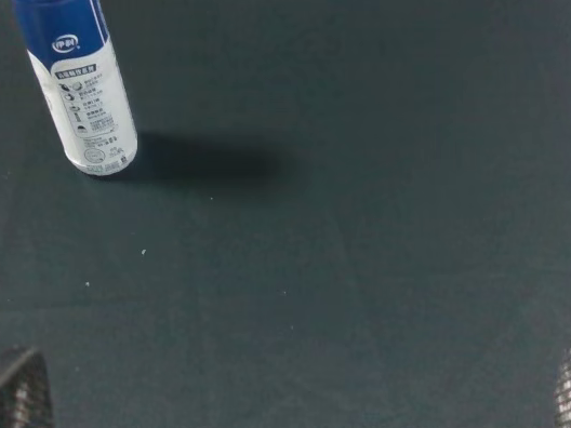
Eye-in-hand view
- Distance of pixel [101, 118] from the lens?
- I'd estimate 418 mm.
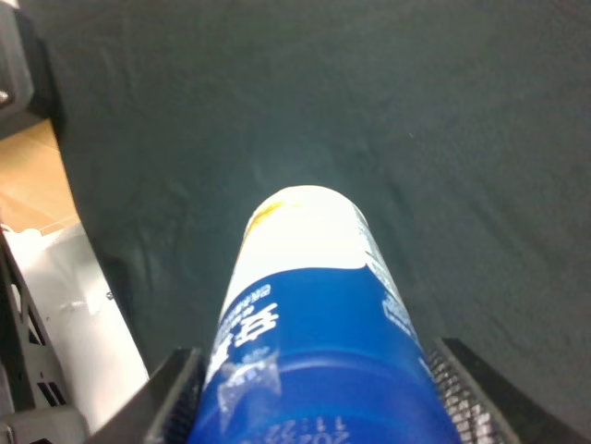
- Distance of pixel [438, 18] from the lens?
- I'd estimate 398 mm.
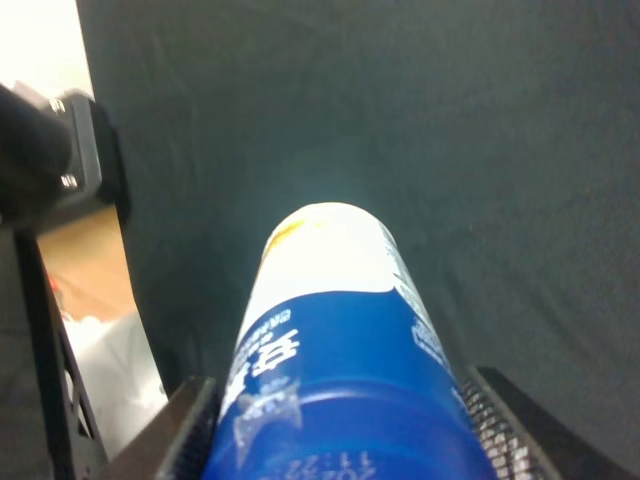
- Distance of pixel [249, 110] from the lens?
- I'd estimate 497 mm.
